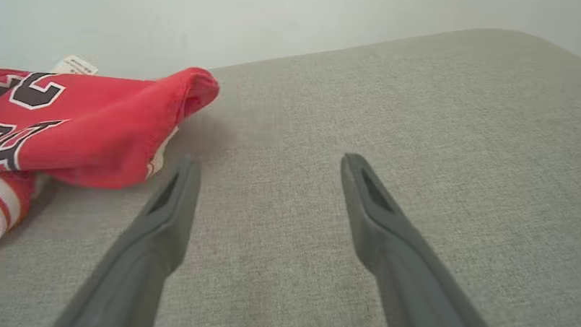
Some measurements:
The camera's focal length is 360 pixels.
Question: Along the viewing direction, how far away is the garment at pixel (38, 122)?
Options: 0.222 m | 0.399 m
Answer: 0.222 m

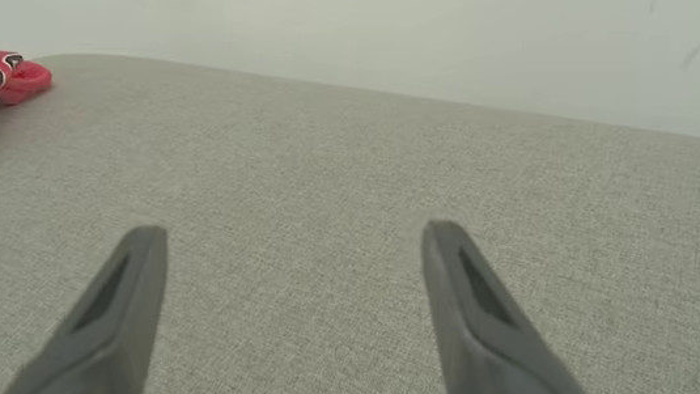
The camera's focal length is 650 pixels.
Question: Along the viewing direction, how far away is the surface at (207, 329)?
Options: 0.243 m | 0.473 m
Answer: 0.243 m

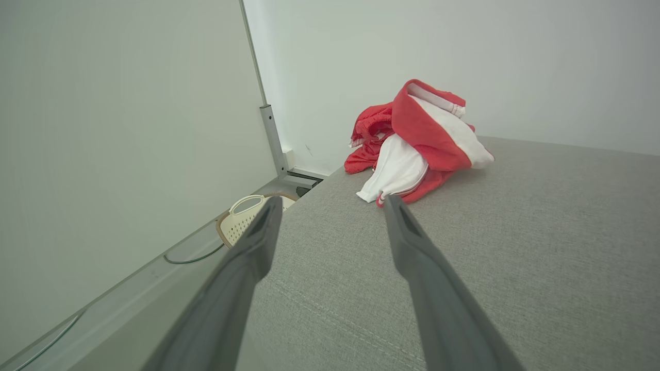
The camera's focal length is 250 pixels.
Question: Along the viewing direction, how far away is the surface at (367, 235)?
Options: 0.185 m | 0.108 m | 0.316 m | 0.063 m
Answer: 0.316 m

